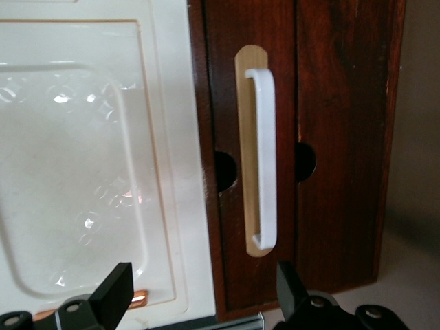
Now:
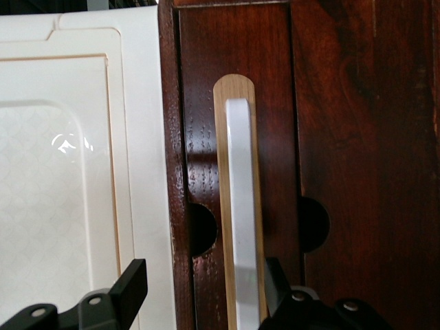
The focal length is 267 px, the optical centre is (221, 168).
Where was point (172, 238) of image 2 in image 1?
[204, 179]
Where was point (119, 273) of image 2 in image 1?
[161, 210]
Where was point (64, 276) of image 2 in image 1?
[114, 217]
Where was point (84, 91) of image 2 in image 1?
[119, 56]
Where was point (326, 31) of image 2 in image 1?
[322, 11]
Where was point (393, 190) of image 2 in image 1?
[357, 135]
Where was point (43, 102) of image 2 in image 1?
[79, 66]
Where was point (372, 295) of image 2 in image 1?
[339, 205]
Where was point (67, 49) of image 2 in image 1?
[98, 13]
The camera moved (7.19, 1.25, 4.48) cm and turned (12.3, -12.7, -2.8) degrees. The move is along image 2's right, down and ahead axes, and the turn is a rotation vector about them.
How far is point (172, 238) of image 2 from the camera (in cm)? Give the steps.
Match in image 1: (204, 179)
Lens distortion: small
Corrected for the turn = (204, 179) rotated by (-12.3, 12.7, 2.8) degrees = (262, 239)
Shift in x = 262 - 172 = 90 px
Pixels from centre = 262 - 221 = 41 px
Depth = (focal length * move right - pixels from centre * move ahead) / shift = (267 * 7.19 - 41 * 4.48) / 90 = (1919.73 - 183.68) / 90 = 1736.05 / 90 = 19.3 cm
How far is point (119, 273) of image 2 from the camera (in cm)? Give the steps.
Match in image 1: (161, 210)
Lens distortion: small
Corrected for the turn = (161, 210) rotated by (-12.3, 12.7, 2.8) degrees = (216, 268)
Shift in x = 216 - 119 = 97 px
Pixels from centre = 216 - 221 = -5 px
Depth = (focal length * move right - pixels from centre * move ahead) / shift = (267 * 7.19 - (-5) * 4.48) / 97 = (1919.73 - (-22.4)) / 97 = 1942.13 / 97 = 20.0 cm
